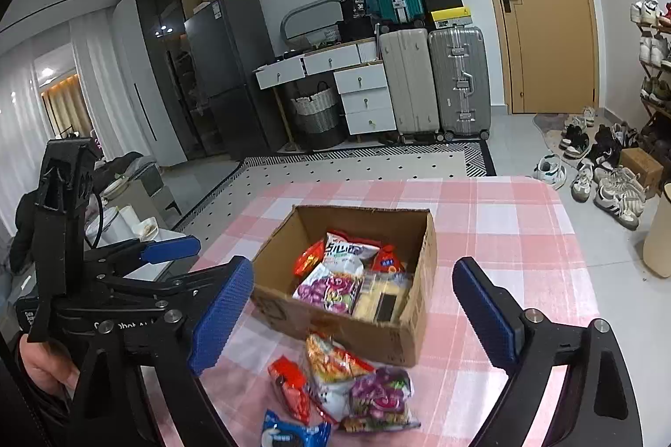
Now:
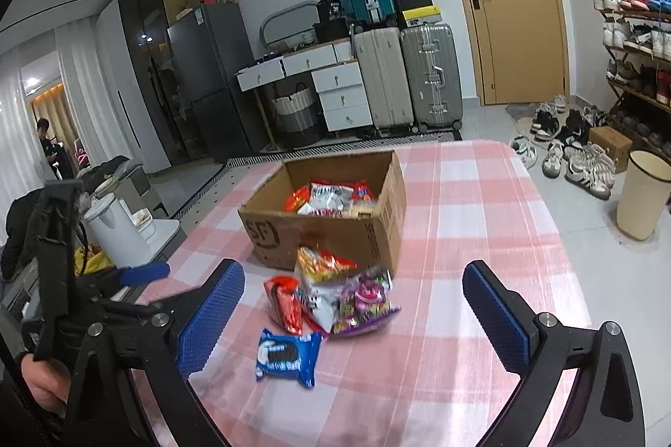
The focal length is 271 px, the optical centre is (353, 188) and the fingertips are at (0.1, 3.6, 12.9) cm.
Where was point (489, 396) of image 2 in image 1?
out of view
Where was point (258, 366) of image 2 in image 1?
out of view
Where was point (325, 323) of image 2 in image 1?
[335, 414]
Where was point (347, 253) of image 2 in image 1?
[365, 346]
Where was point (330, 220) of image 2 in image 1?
[346, 315]
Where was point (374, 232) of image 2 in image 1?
[399, 337]
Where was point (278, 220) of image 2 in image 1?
[285, 303]
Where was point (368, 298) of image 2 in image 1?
[385, 407]
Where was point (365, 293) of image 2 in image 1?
[382, 402]
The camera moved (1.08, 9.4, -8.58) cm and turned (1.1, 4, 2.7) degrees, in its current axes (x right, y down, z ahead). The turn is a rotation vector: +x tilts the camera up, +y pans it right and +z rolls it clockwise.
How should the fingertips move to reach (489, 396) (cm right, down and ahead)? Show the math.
Match in image 1: out of view, so can't triangulate
Estimated depth ≈ 18.5 cm
Right of the camera ≈ 13.7 cm
Down from the camera ≈ 21.0 cm
From the fingertips = (right, down, depth) - fingertips = (13.7, 21.0, 18.5) - (0.1, 3.6, 12.9) = (13.6, 17.4, 5.6) cm
Would closing now pinch that exact spot? no
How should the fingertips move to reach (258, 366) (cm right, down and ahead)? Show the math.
Match in image 1: out of view, so can't triangulate
Estimated depth ≈ 25.3 cm
Right of the camera ≈ -11.3 cm
Down from the camera ≈ 21.0 cm
From the fingertips = (right, down, depth) - fingertips = (-11.3, 21.0, 25.3) - (0.1, 3.6, 12.9) = (-11.4, 17.4, 12.4) cm
Would closing now pinch that exact spot? no
